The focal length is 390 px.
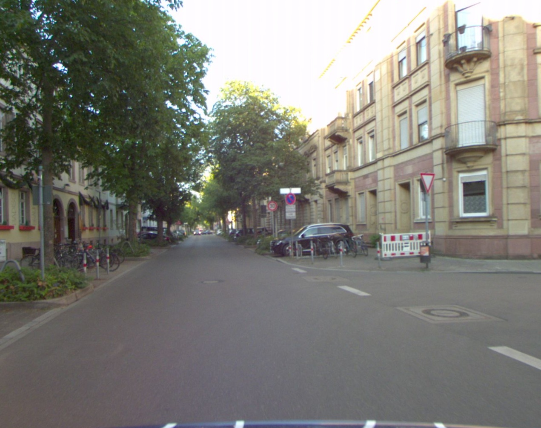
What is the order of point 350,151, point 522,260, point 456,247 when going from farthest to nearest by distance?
1. point 350,151
2. point 456,247
3. point 522,260

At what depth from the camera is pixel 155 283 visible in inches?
464

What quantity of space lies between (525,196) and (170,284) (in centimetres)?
1314

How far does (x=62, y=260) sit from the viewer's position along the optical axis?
13.5m

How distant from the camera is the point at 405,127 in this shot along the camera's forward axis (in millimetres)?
20408

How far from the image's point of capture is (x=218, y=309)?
307 inches

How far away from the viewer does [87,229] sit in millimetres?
30920

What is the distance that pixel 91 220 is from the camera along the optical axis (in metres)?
32.9

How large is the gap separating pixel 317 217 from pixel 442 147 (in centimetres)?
1906

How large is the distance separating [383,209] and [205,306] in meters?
16.1

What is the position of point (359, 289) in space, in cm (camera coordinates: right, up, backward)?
(221, -196, -1010)

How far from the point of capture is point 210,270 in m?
14.9

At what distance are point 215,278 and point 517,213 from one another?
11.4 metres

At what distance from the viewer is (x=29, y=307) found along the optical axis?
7394 mm

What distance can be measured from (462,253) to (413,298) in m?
8.35

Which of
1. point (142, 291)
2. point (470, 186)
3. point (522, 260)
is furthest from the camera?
point (470, 186)

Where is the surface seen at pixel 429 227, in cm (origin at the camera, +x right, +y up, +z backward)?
(701, -63, -1800)

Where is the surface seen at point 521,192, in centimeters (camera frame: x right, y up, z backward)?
(913, 77, -1513)

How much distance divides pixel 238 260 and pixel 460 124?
11708 millimetres

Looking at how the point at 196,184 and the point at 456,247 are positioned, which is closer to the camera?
the point at 456,247

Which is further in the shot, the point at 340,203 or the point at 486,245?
the point at 340,203

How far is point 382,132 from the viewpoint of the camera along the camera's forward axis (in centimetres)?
2219

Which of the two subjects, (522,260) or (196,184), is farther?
(196,184)
